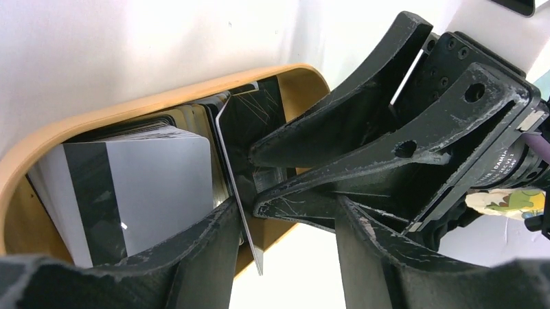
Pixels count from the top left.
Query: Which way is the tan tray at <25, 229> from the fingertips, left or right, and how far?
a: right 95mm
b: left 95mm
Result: b
